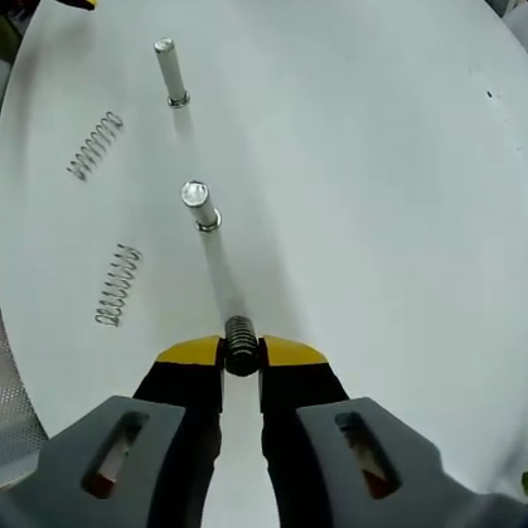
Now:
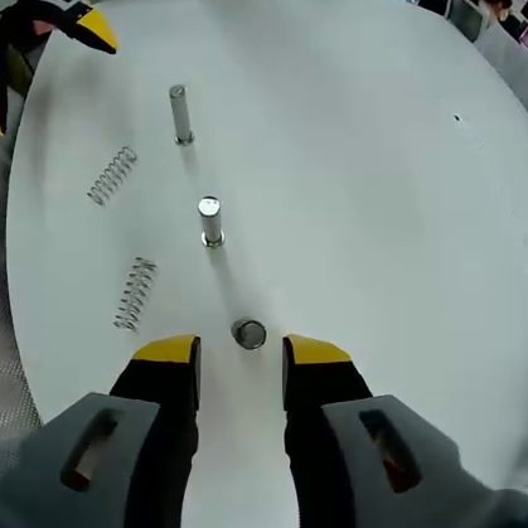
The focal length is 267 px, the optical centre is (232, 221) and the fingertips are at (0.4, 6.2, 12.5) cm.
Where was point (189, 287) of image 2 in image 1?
[178, 278]
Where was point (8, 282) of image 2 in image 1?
out of view
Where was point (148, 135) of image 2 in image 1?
[136, 97]
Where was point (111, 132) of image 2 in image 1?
[98, 96]
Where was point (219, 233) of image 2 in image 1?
[214, 215]
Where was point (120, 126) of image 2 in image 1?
[108, 88]
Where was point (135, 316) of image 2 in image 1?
[119, 310]
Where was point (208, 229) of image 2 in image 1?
[198, 214]
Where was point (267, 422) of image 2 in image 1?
[250, 423]
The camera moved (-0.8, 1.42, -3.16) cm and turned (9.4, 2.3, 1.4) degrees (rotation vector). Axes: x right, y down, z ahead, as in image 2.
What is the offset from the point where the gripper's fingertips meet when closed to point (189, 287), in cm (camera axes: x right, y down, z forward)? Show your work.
In image 1: (178, 278)
Lens distortion: small
Corrected for the turn = (178, 278) rotated by (-9.4, -2.3, -1.4) degrees = (166, 328)
Disparity in y = 328 − 287 = 41 px
Pixels from centre = 328 − 221 = 107 px
Depth = (focal length × move down − pixels from centre × move ahead) ÷ disparity = (267 × 1.42 − 107 × (-3.16)) ÷ 41 = (379.14 − (-338.12)) ÷ 41 = 717.26 ÷ 41 = 17.5 cm
Right of the camera ≈ -2.9 cm
Down from the camera ≈ 4.5 cm
Offset = (right, down, depth) − fingertips = (-2.9, 4.5, 17.5) − (0.4, 6.2, 12.5) = (-3.3, -1.7, 5.0) cm
Between the fingers? no
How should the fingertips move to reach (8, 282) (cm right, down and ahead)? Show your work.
In image 1: out of view, so can't triangulate
Estimated depth ≈ 17.1 cm
Right of the camera ≈ -20.1 cm
Down from the camera ≈ 5.6 cm
Offset = (right, down, depth) − fingertips = (-20.1, 5.6, 17.1) − (0.4, 6.2, 12.5) = (-20.5, -0.6, 4.6) cm
Between the fingers? no
